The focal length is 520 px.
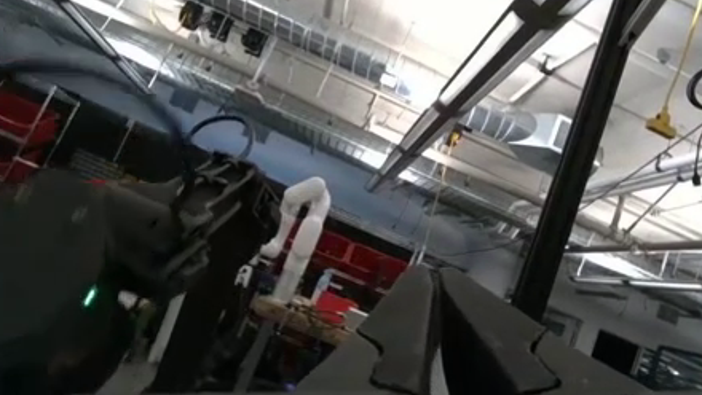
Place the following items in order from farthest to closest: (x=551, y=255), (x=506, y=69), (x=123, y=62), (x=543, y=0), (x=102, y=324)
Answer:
(x=123, y=62) → (x=506, y=69) → (x=543, y=0) → (x=551, y=255) → (x=102, y=324)

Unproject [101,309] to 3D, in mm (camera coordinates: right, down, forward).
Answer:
(-105, 48, 225)

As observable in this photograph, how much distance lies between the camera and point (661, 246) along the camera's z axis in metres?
3.684

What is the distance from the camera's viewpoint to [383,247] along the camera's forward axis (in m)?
5.090

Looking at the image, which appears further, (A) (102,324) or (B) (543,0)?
(B) (543,0)

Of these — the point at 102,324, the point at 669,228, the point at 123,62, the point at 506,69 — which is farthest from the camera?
the point at 123,62

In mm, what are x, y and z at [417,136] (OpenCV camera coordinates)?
(471, -430, 3606)

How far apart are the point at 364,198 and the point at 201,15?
2182 mm

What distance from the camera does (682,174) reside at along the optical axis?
9.324 feet

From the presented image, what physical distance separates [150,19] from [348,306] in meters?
3.115

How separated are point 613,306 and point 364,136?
2801 mm

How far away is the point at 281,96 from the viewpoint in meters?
4.695

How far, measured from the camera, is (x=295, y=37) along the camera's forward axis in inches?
149.85

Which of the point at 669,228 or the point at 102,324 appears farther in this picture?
the point at 669,228

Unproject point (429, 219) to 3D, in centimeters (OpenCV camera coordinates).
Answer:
(79.4, 21.4, 509.2)

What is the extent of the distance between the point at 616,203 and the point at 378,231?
219.6 cm

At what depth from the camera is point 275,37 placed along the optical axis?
418.0cm

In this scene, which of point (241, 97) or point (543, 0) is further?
point (241, 97)

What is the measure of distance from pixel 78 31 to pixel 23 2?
44.4cm

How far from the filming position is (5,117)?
4.825m

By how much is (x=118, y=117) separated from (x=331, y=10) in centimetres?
254.7

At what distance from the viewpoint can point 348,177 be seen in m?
5.169

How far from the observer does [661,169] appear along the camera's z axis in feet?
9.565
